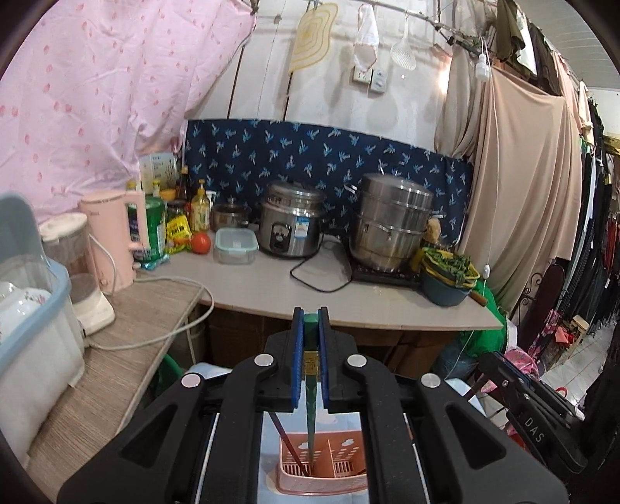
Q: If you stretched a string from the counter at <271, 287> straight to the rice cooker at <291, 229>, how long would it be? [meters]
A: 0.230 meters
Q: Tell me how far into the scene the rice cooker at <291, 229> sits, measured from the camera. [meters]
A: 0.828 meters
Q: Find the distance between the counter at <271, 287> and the camera. [meters]
A: 0.701 meters
Q: Give the depth of pixel <381, 397> relative to the camera. [meters]
A: 0.056 meters
Q: Distance, pixel <294, 128> to pixel <384, 110>? [meters]
A: 0.488 meters
